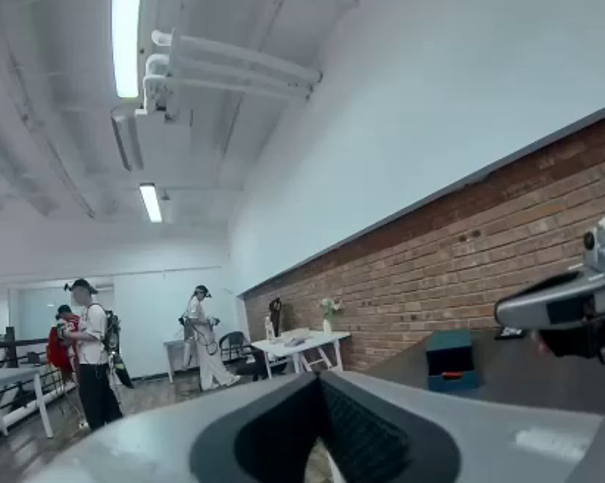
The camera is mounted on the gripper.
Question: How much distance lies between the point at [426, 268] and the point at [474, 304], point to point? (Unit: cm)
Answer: 31 cm.

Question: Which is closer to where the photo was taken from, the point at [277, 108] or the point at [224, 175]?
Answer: The point at [277, 108].

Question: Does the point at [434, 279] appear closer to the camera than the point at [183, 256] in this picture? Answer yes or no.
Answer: Yes.

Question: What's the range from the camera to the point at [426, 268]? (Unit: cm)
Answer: 108 cm.

